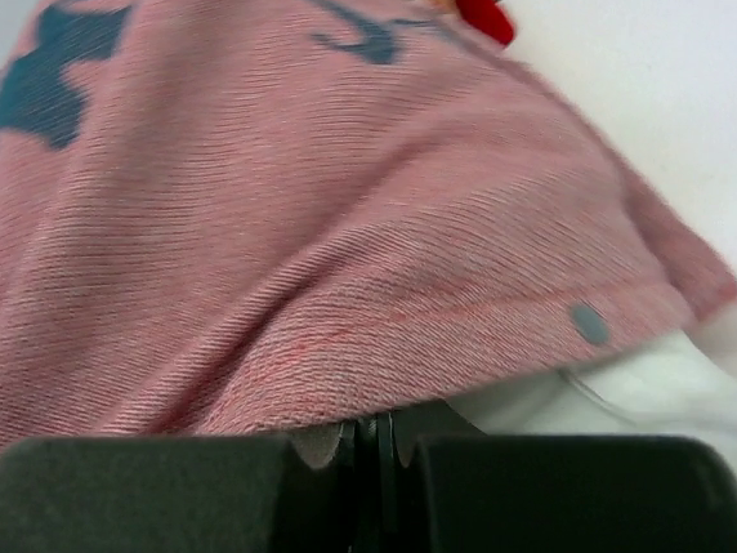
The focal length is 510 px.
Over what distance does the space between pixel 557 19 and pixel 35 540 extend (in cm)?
49.5

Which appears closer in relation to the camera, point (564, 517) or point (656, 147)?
point (564, 517)

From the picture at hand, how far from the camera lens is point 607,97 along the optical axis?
1.215ft

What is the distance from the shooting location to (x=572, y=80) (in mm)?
396

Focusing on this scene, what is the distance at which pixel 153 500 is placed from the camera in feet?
0.104

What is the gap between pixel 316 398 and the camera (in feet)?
0.293

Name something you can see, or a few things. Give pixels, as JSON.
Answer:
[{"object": "pillowcase", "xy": [342, 215]}, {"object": "pillow", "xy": [659, 396]}]

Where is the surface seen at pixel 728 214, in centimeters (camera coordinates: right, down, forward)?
(21.2, -3.6, 29.3)

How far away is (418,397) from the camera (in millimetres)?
94

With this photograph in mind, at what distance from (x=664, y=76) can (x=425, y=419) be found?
1.184 feet

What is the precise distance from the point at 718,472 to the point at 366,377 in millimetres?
66

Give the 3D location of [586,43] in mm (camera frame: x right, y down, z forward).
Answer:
(174, -186, 397)

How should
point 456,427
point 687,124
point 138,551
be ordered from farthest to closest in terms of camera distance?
point 687,124 → point 456,427 → point 138,551

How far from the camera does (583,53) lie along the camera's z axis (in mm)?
396

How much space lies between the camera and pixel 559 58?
1.352ft

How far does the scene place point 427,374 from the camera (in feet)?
0.320

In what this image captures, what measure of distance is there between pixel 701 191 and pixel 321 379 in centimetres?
31.0

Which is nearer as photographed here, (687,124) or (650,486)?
(650,486)
